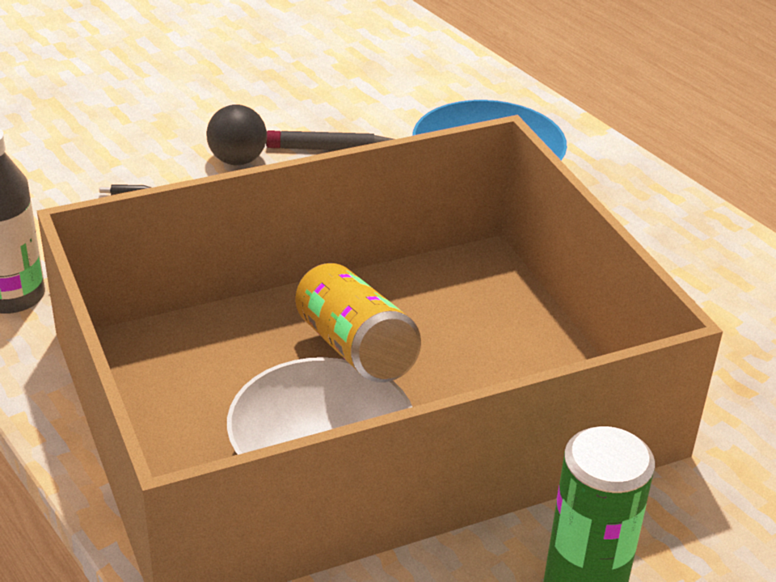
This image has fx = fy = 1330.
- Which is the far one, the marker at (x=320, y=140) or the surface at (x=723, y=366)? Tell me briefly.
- It would be the marker at (x=320, y=140).
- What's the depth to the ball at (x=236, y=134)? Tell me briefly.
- About 121.3 centimeters from the camera.
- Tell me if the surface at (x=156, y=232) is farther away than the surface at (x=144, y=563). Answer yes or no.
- yes
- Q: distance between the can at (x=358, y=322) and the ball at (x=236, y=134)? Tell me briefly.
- Close to 34.9 centimeters.
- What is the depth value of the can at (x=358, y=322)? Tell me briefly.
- Roughly 92.9 centimeters.
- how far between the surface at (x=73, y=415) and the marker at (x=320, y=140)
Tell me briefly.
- Somewhere around 40.7 centimeters.
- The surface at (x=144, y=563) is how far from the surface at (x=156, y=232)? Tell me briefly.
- approx 28.6 centimeters
